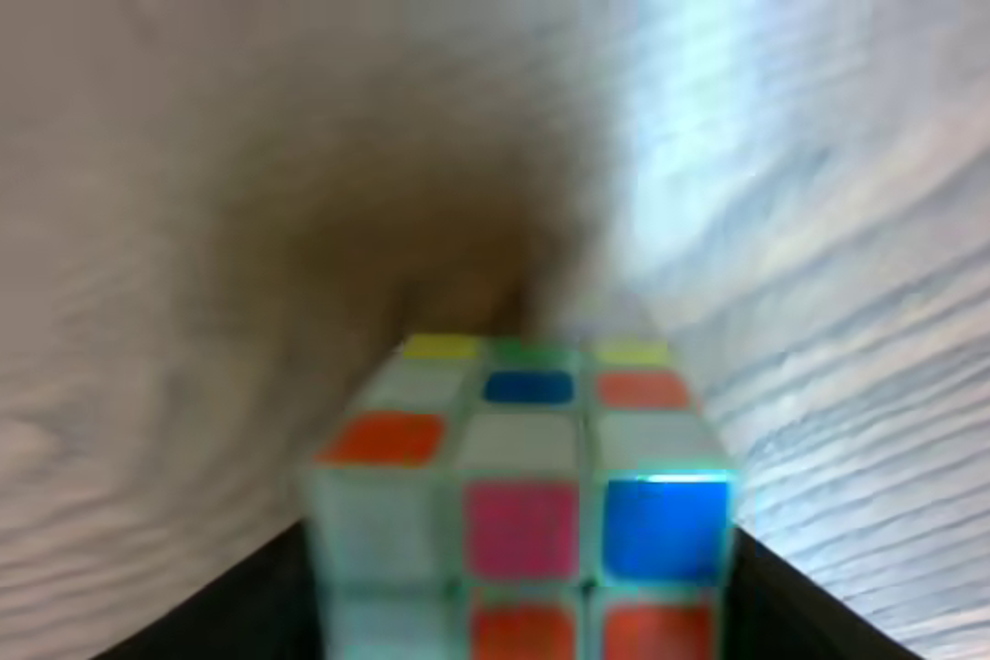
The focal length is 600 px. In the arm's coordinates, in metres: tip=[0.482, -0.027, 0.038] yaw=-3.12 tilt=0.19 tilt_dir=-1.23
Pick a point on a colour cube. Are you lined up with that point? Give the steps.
Colour cube: at (530, 514)
Spot straight below the gripper: (516, 542)
Gap right in the picture ≈ 0.003 m
Gap up in the picture ≈ 0.010 m
Picture right, in the arm's axes = (cos(yaw), sin(yaw)) = (cos(-3.12), sin(-3.12)) = (-1.000, -0.022)
Picture up, in the arm's axes = (-sin(yaw), cos(yaw)) = (0.022, -1.000)
Move = gap right × picture right + gap up × picture up = 0.003 × (-1.000, -0.022) + 0.010 × (0.022, -1.000) = (-0.003, -0.010) m
Goal = tip + move = (0.482, -0.027) + (-0.003, -0.010) = (0.479, -0.037) m
Distance to move = √((-0.003)² + (-0.010)²) = 0.010 m
Lined up (within 0.02 m)? 0.010 < 0.02, so yes
